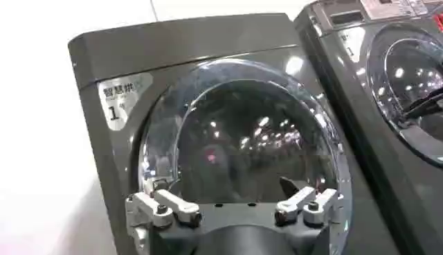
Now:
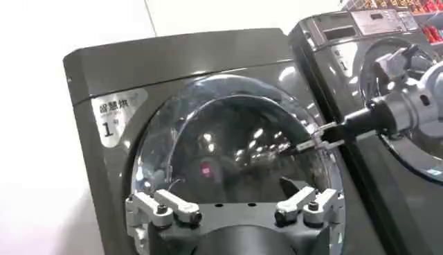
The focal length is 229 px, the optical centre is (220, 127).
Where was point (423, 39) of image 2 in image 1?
[433, 25]
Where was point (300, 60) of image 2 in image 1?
[306, 45]
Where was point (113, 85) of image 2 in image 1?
[118, 70]
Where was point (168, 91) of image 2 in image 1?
[173, 75]
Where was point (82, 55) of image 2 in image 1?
[87, 39]
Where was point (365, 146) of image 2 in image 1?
[374, 135]
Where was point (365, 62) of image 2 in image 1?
[373, 48]
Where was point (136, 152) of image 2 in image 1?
[141, 136]
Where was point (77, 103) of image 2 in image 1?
[83, 87]
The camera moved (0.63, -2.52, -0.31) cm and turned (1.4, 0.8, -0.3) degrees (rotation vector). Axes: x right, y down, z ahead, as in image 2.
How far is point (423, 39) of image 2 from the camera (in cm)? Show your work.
In image 1: (433, 25)
Lens distortion: small
Corrected for the turn = (433, 25) rotated by (-1.4, -0.8, 0.3) degrees = (425, 34)
Parallax in y = 34 - 39 = -5 px, too small to triangulate
Depth by eye: about 107.6 cm
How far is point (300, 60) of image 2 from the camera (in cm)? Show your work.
In image 1: (306, 45)
Lens distortion: small
Corrected for the turn = (306, 45) rotated by (-1.4, -0.8, 0.3) degrees = (302, 52)
Parallax in y = 52 - 60 = -8 px, too small to triangulate
Depth by eye: about 81.7 cm
